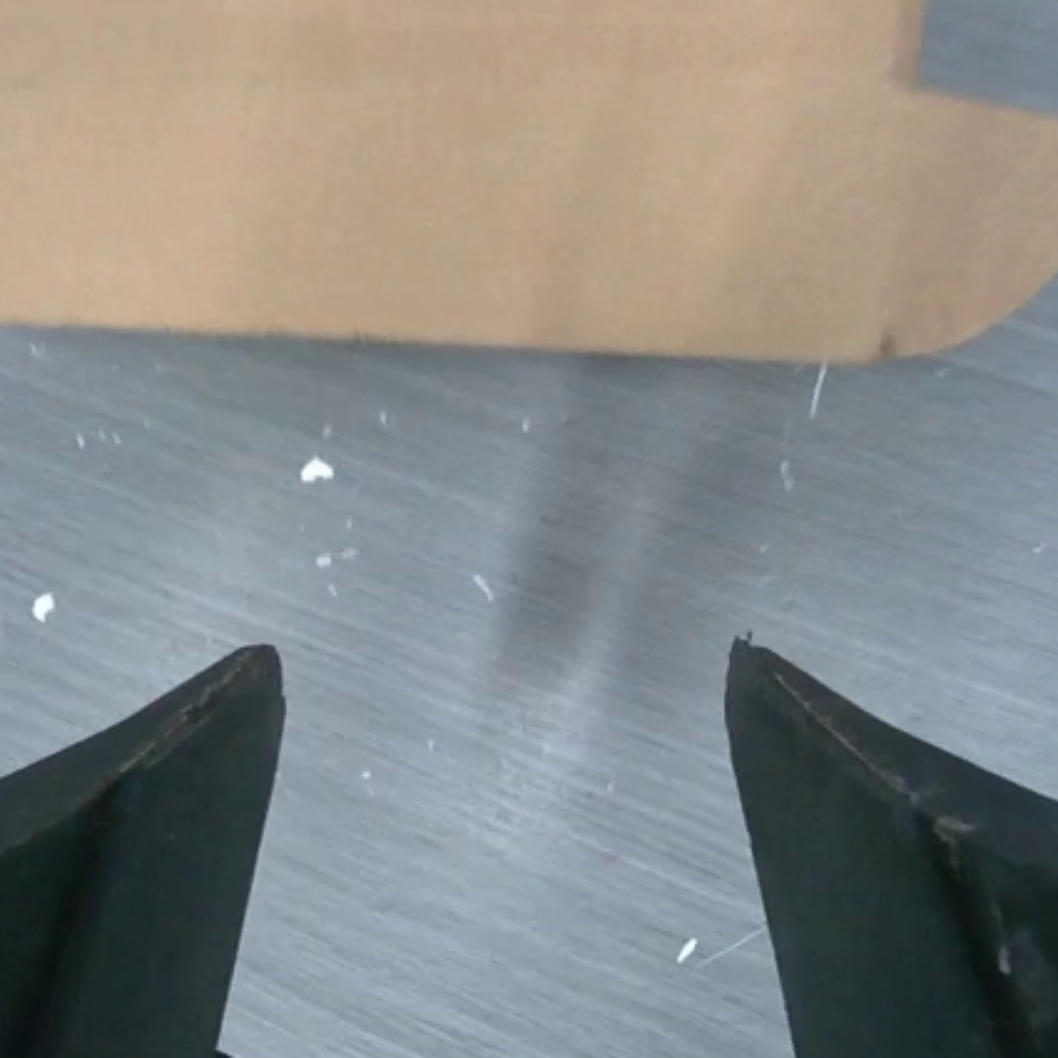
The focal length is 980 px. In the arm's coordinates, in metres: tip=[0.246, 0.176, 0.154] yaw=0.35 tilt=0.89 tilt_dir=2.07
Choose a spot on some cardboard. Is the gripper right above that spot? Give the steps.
Cardboard: pixel (658, 145)
Going straight down, the gripper lands at: (587, 606)
Error right in the picture ~ 0.023 m
Error up in the picture ~ 0.106 m
Picture right, in the arm's axes = (cos(yaw), sin(yaw)) = (cos(0.35), sin(0.35)) = (0.939, 0.343)
Picture up, in the arm's axes = (-sin(yaw), cos(yaw)) = (-0.343, 0.939)
Move = error right * picture right + error up * picture up = 0.023 * (0.939, 0.343) + 0.106 * (-0.343, 0.939) = (-0.015, 0.107) m
Target = tip + move = (0.246, 0.176) + (-0.015, 0.107) = (0.231, 0.283) m
Distance to move = sqrt((-0.015)**2 + 0.107**2) = 0.108 m
Lined up (within 0.02 m)? 0.108 >= 0.02, so no
